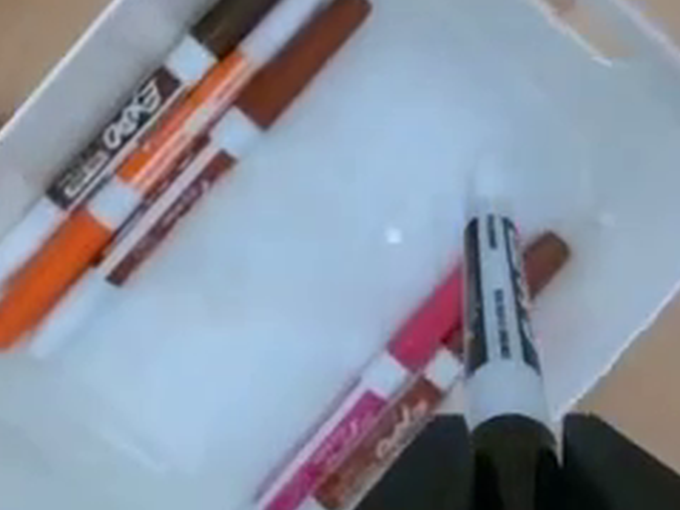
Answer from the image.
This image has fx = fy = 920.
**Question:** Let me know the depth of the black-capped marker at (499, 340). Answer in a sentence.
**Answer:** The distance from the camera to the black-capped marker at (499, 340) is 11 cm.

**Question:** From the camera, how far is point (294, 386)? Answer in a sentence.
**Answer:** From the viewpoint of this photo, point (294, 386) is 29 cm away.

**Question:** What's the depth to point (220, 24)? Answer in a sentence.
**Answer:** Relative to the camera, point (220, 24) sits at a depth of 27 cm.

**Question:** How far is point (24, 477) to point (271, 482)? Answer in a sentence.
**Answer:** Between point (24, 477) and point (271, 482), the distance is 7 cm.

